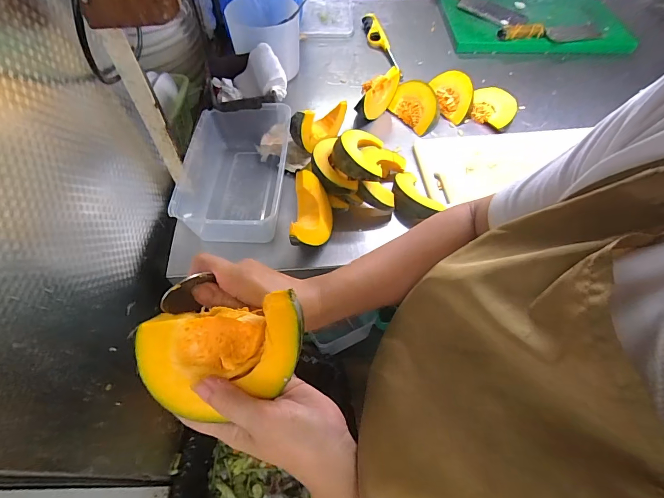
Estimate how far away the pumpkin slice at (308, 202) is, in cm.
54.3
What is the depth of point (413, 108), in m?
0.716
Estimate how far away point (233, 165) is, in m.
0.571
